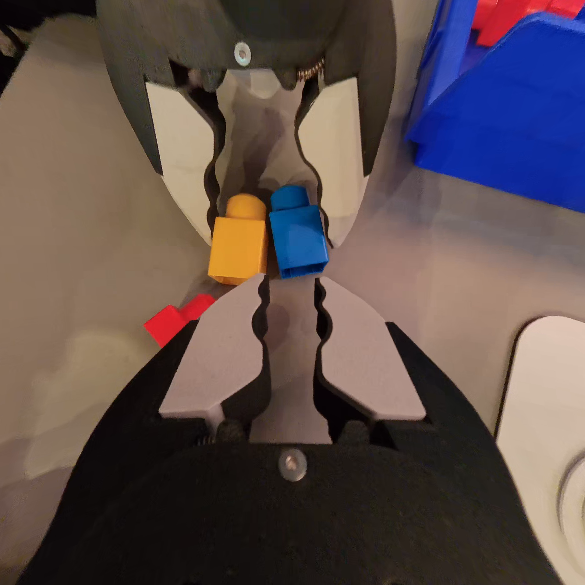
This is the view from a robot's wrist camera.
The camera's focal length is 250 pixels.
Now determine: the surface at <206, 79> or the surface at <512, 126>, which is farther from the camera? surface at <512, 126>
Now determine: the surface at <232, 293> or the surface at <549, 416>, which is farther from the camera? surface at <549, 416>
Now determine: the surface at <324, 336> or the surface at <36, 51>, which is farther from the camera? surface at <36, 51>
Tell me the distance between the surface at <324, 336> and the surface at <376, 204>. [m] 0.130
